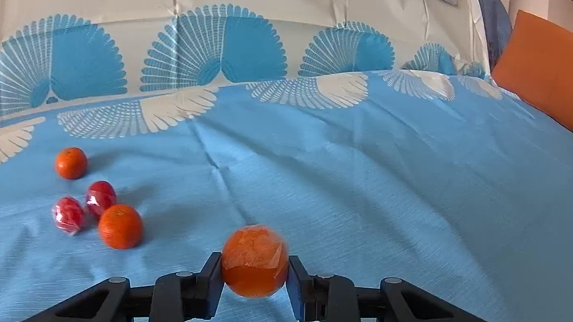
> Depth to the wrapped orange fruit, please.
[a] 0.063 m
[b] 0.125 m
b
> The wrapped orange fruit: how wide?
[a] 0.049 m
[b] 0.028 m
b
